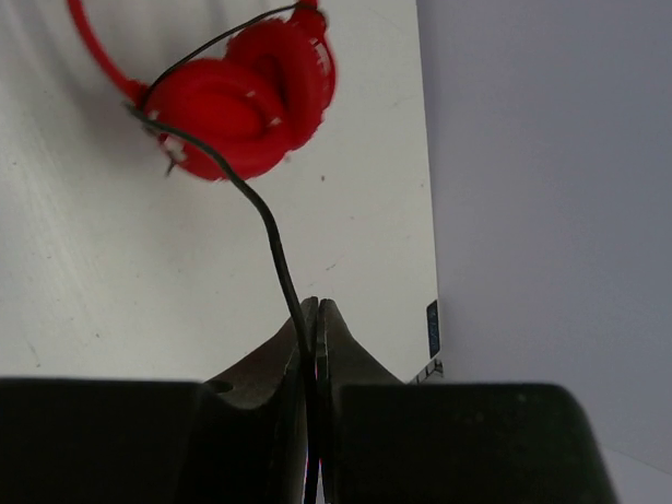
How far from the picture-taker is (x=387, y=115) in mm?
563

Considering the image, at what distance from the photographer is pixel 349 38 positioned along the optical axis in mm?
495

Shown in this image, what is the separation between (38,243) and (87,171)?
0.065m

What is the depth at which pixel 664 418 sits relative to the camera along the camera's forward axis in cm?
55.0

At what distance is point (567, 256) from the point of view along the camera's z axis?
0.561 meters

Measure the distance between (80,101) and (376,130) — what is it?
1.124 feet

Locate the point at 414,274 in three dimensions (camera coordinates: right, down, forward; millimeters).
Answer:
(124, 36, 676)

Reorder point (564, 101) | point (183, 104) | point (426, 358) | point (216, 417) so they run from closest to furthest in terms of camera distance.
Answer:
point (216, 417)
point (183, 104)
point (564, 101)
point (426, 358)

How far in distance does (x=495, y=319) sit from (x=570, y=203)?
8.95 inches

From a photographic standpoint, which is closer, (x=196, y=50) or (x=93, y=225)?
(x=93, y=225)

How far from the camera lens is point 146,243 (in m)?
0.372

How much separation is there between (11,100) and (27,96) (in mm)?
10

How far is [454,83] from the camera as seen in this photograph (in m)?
0.581

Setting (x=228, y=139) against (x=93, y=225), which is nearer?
(x=228, y=139)

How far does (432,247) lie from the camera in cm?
69.8

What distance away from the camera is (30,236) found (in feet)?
1.021

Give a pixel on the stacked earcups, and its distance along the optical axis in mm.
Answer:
(243, 97), 269 mm

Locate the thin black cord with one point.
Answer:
[272,234]

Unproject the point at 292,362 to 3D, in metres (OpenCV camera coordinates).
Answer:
(-0.009, 0.022, 0.087)
